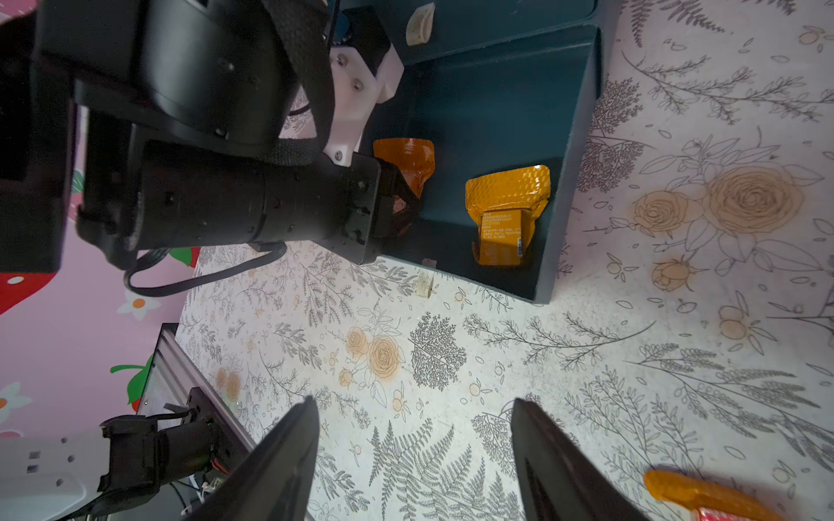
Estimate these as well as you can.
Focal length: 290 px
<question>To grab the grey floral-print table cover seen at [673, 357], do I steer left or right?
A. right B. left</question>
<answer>A. right</answer>
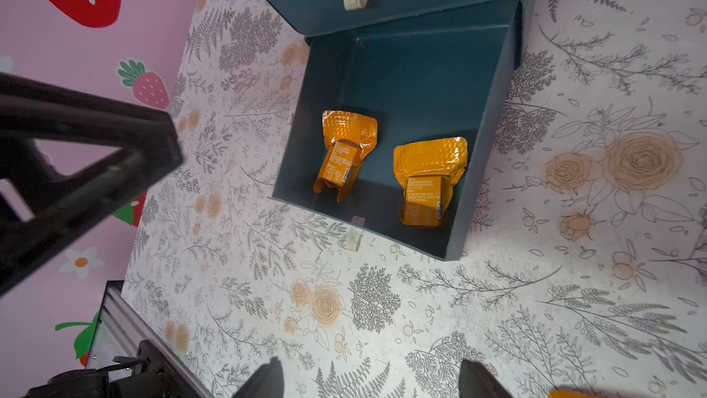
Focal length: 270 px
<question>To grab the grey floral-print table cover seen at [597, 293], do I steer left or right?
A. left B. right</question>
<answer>B. right</answer>
